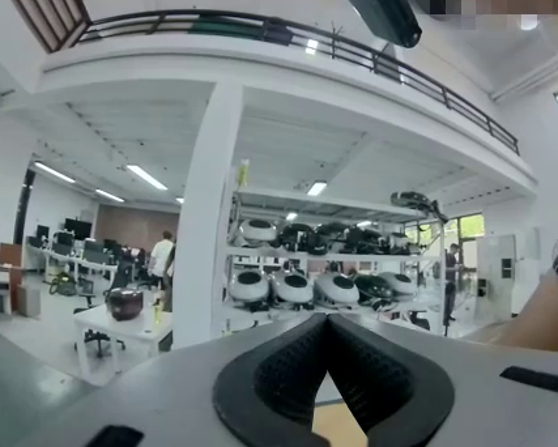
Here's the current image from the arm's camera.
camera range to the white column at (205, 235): 4 feet
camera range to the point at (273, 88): 5 feet
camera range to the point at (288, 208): 6 feet
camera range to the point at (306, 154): 9 feet
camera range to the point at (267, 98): 5 feet
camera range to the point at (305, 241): 5 feet
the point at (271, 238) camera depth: 5 feet
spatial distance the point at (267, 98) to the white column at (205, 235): 4 feet
